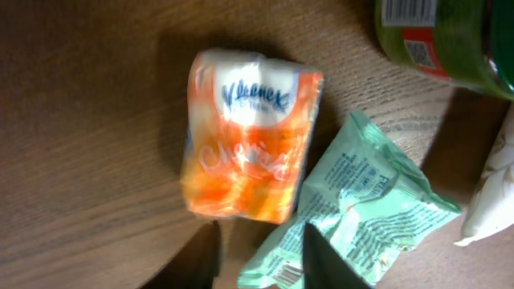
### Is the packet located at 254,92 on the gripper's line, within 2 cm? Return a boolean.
false

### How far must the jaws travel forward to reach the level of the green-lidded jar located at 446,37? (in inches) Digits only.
0.5

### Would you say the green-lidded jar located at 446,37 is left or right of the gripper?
right

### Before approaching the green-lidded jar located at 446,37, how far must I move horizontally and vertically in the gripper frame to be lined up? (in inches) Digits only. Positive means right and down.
2.3, -2.7

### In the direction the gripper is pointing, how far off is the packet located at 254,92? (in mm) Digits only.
20

